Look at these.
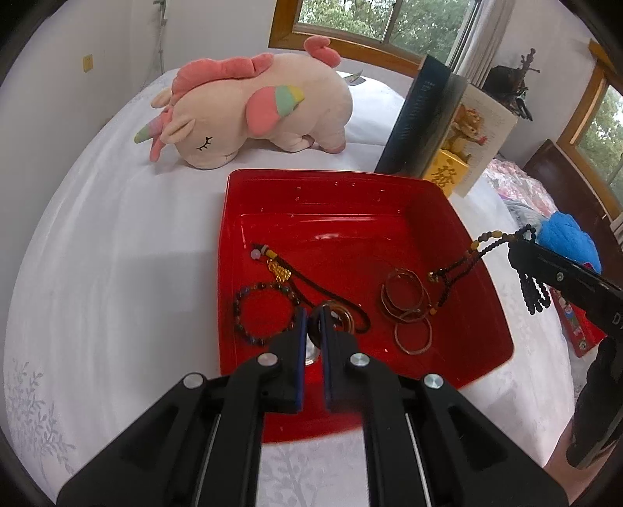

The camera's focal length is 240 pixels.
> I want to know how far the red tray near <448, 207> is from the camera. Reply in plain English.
The distance from the camera to the red tray near <448, 207> is 9.9 inches.
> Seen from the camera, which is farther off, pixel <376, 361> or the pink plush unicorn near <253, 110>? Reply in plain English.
Measured from the camera, the farther of pixel <376, 361> and the pink plush unicorn near <253, 110> is the pink plush unicorn near <253, 110>.
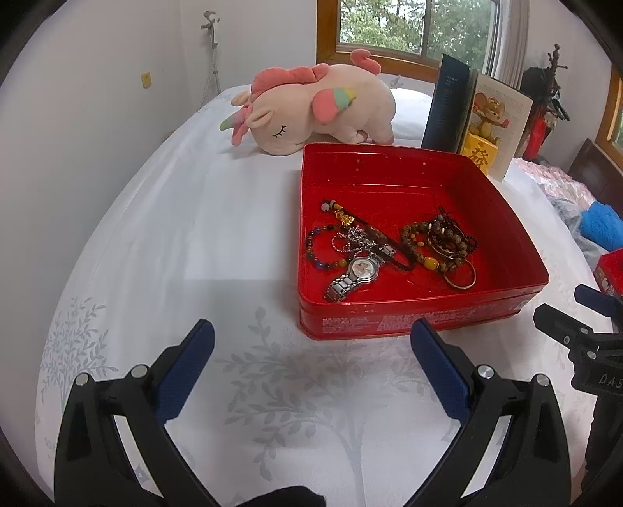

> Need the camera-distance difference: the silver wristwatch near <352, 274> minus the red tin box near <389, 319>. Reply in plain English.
From the viewpoint, the silver wristwatch near <352, 274> is farther than the red tin box near <389, 319> by approximately 2.5 inches.
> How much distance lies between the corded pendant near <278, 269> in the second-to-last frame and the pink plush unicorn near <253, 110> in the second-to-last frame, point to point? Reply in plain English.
The actual distance between the corded pendant near <278, 269> in the second-to-last frame and the pink plush unicorn near <253, 110> in the second-to-last frame is close to 7.3 inches.
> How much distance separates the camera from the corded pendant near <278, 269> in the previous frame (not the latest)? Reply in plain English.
Measured from the camera, the corded pendant near <278, 269> in the previous frame (not the latest) is 9.2 inches away.
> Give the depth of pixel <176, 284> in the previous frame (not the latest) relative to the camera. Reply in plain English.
The range from the camera to pixel <176, 284> in the previous frame (not the latest) is 8.2 inches.
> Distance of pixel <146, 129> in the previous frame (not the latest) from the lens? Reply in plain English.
The estimated depth of pixel <146, 129> in the previous frame (not the latest) from the camera is 8.5 inches.
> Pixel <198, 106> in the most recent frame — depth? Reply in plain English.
Pixel <198, 106> in the most recent frame sits 54.9 inches from the camera.
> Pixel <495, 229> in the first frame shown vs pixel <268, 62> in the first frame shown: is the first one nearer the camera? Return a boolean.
False
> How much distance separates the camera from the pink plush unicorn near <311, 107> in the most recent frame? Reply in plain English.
The depth of the pink plush unicorn near <311, 107> in the most recent frame is 12.7 inches.
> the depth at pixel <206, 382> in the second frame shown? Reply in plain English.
Along the camera's viewing axis, pixel <206, 382> in the second frame shown is 6.8 inches out.
